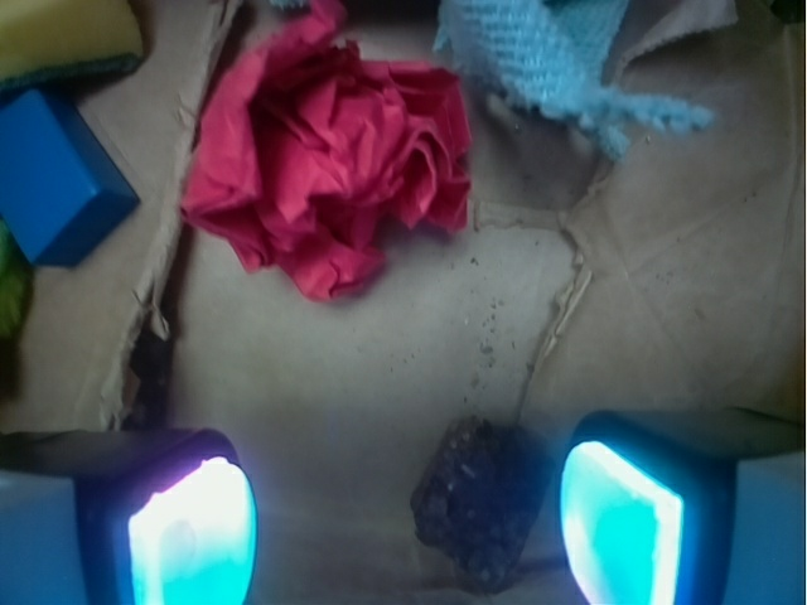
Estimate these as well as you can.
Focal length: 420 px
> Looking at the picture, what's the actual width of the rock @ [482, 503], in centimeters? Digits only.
2.9
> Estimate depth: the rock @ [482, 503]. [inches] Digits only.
3.8
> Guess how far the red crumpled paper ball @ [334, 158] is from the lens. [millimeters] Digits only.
69
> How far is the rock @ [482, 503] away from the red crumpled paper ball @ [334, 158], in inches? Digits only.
3.3
